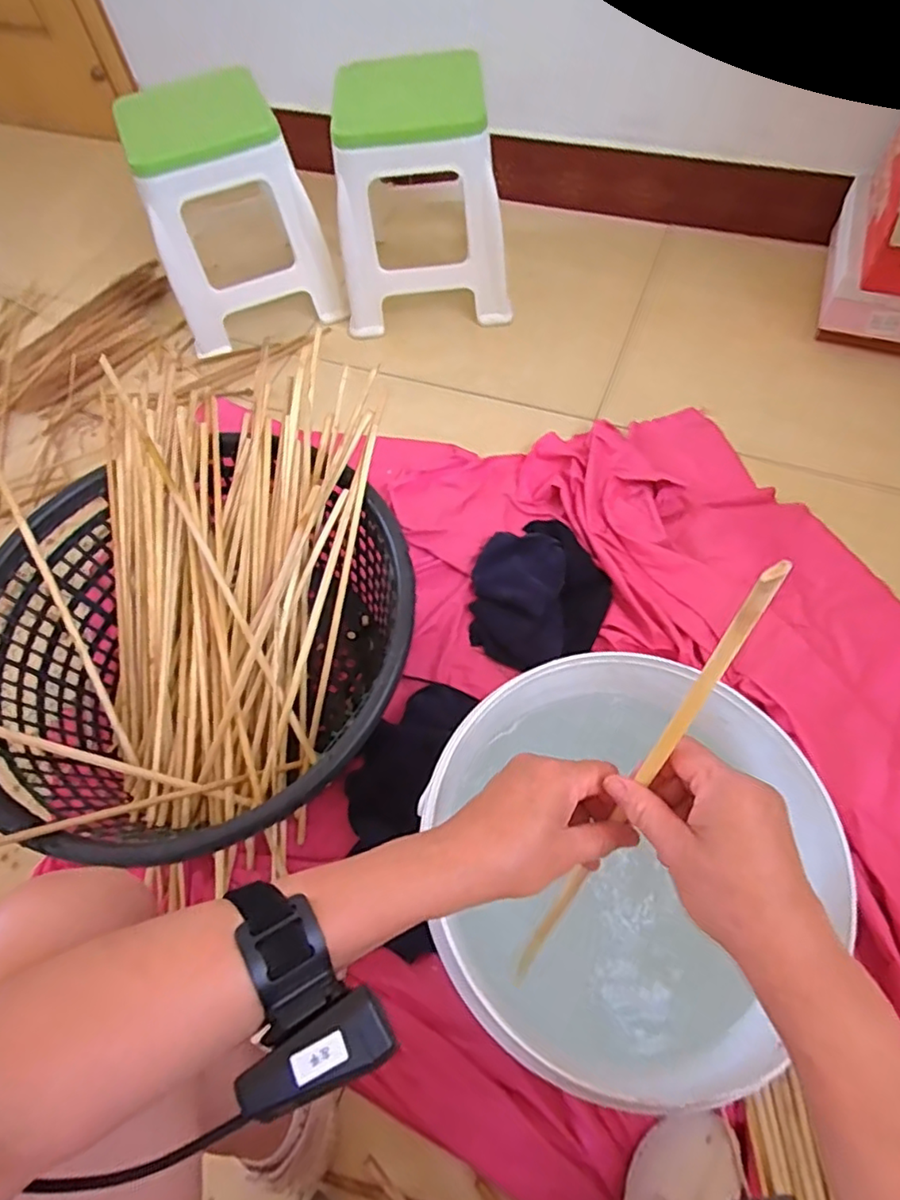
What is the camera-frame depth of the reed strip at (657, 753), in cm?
38.0
